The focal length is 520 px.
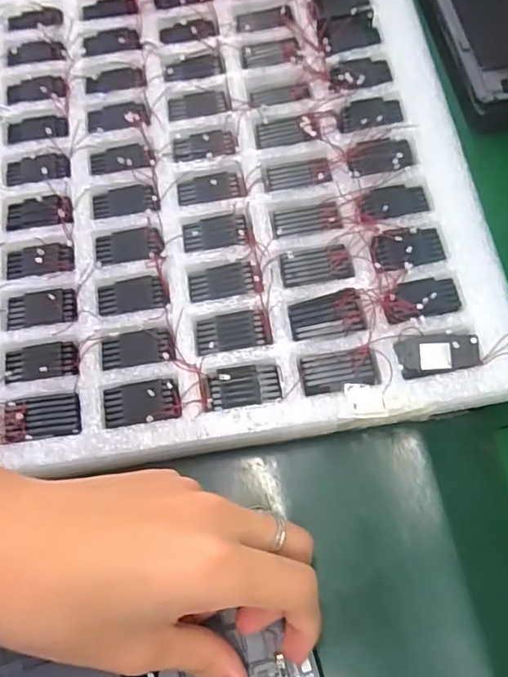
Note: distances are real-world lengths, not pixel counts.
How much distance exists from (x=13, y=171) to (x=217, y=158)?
0.456 feet

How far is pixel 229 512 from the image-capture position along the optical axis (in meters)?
0.202

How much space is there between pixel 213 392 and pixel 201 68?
0.239 meters

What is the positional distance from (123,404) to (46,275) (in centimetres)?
9.4

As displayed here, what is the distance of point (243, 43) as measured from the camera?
0.407 meters

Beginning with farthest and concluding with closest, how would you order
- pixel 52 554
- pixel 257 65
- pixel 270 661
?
pixel 257 65
pixel 270 661
pixel 52 554

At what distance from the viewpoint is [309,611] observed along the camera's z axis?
0.648 ft

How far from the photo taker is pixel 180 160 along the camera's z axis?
362mm

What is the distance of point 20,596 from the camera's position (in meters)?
0.174

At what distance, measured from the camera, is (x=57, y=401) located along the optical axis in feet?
0.960

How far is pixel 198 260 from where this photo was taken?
32.6 cm

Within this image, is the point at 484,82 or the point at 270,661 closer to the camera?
the point at 270,661

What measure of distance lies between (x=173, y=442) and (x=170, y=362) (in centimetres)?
4.6

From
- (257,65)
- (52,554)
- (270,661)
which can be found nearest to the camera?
(52,554)

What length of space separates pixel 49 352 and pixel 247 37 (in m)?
0.266

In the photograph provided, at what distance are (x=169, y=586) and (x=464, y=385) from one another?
18.1cm

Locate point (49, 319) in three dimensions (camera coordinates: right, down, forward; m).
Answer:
(-0.117, -0.008, 0.315)

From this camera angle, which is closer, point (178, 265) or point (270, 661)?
point (270, 661)

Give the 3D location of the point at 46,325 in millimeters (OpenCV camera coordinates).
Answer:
(-118, -5, 312)

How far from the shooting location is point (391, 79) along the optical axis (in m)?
0.375

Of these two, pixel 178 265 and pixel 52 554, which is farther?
pixel 178 265

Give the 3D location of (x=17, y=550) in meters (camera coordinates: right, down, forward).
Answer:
(-0.082, 0.075, 0.178)

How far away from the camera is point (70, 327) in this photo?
30.8 cm
